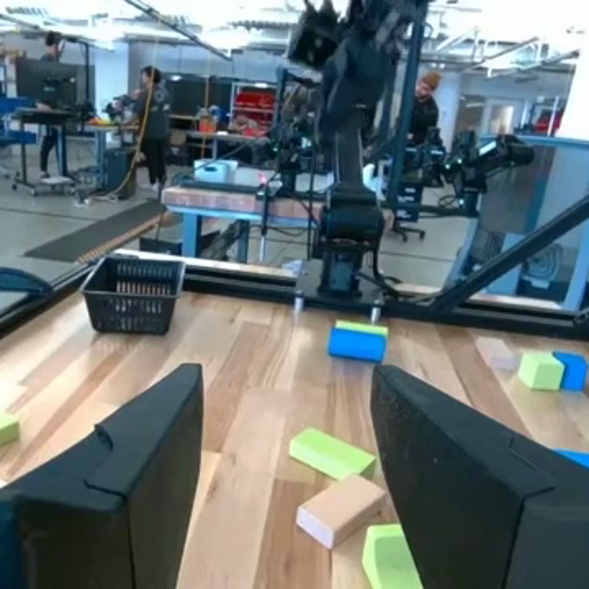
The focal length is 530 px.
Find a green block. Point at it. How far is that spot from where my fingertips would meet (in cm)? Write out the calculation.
Where the fingertips would meet: at (298, 392), depth ≈ 11.0 cm
Green block: at (319, 450), depth ≈ 41.5 cm
Ahead = object depth − fingertip depth = 41.5 − 11.0 = 30.5 cm
Right of the fingertips ≈ 4.5 cm
Down from the fingertips ≈ 9.9 cm
Distance = √(ahead² + right² + down²) = √(30.5² + 4.5² + 9.9²) = 32.4 cm
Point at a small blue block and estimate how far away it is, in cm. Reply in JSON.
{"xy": [575, 362], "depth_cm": 57.5}
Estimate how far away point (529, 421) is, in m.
0.504
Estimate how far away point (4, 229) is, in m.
3.926
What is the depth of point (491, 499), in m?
0.067
